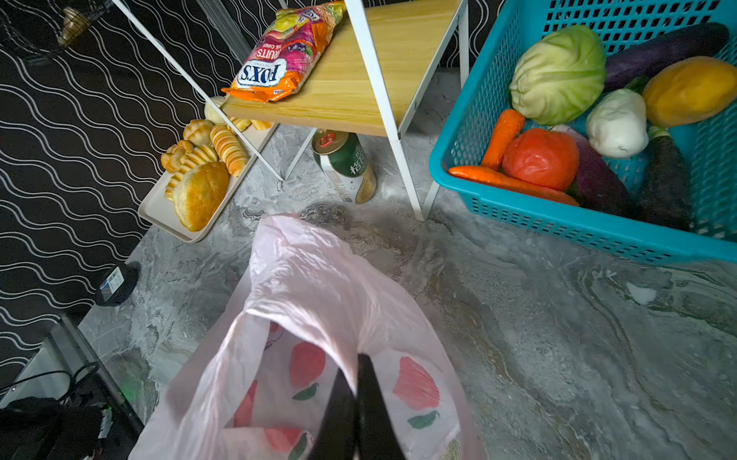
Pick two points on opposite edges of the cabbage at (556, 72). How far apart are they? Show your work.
True span ≈ 9.2 cm
Edge pixels: (532, 45), (588, 107)
Span in pixels = √((588 - 532)² + (107 - 45)²) = 84 px
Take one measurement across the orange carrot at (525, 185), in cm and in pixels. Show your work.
True span ≈ 12.8 cm
Edge pixels: (452, 167), (571, 197)
Span in pixels = √((571 - 452)² + (197 - 167)²) = 123 px
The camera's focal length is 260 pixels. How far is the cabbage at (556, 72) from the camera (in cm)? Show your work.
Distance from the camera = focal length × true span / span in pixels = 260 × 9.2 / 84 = 28.5 cm
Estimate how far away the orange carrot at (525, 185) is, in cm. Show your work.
Distance from the camera = focal length × true span / span in pixels = 260 × 12.8 / 123 = 27.1 cm
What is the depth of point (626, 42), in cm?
34.9
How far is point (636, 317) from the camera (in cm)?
24.6
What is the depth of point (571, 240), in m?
0.283
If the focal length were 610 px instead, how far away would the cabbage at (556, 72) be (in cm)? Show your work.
Distance from the camera = focal length × true span / span in pixels = 610 × 9.2 / 84 = 66.8 cm
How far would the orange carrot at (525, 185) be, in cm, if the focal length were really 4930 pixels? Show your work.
Distance from the camera = focal length × true span / span in pixels = 4930 × 12.8 / 123 = 513.0 cm
